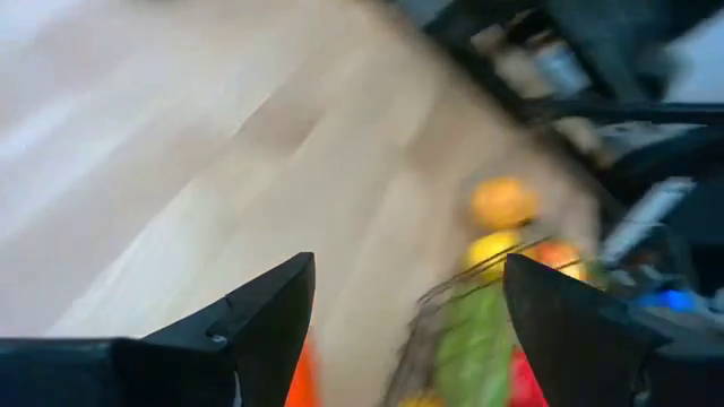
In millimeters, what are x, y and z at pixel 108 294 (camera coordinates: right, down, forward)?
(-145, 49, 205)

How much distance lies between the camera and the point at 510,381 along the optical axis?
22.7 cm

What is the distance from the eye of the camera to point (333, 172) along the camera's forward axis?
0.335 metres

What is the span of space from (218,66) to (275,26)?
92 millimetres

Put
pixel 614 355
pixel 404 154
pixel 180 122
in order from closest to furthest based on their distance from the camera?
pixel 614 355 → pixel 180 122 → pixel 404 154

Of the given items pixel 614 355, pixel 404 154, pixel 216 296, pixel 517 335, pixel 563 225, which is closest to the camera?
pixel 614 355

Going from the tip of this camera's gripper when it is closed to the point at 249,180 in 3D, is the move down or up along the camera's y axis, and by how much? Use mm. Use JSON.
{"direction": "up", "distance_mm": 40}

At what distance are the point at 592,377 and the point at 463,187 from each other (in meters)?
0.379

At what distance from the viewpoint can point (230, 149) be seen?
288 mm

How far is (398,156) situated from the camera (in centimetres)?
39.2

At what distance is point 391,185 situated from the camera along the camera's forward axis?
369mm

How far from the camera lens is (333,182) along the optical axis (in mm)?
330

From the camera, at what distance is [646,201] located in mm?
511

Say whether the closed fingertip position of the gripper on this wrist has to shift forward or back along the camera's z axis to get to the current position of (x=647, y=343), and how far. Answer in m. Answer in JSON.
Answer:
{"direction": "back", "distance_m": 0.052}

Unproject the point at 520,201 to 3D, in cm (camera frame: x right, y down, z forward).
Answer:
(16.2, -0.6, 38.0)

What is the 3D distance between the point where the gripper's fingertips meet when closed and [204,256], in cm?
17.7

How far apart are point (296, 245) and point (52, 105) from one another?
183 millimetres

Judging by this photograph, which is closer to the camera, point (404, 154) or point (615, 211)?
point (404, 154)

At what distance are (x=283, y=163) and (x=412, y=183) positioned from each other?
0.462 ft

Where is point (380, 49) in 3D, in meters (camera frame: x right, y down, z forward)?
(0.019, -0.197, 0.455)

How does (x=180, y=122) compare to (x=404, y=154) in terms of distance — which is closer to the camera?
(x=180, y=122)

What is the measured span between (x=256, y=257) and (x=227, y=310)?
200mm

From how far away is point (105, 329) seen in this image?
0.646ft

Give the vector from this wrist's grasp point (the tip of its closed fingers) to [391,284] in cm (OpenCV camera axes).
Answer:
(1.3, 4.8, 20.8)

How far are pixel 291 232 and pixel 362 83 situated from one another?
208 mm

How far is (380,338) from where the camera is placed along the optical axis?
0.287 metres

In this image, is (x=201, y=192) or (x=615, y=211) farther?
(x=615, y=211)
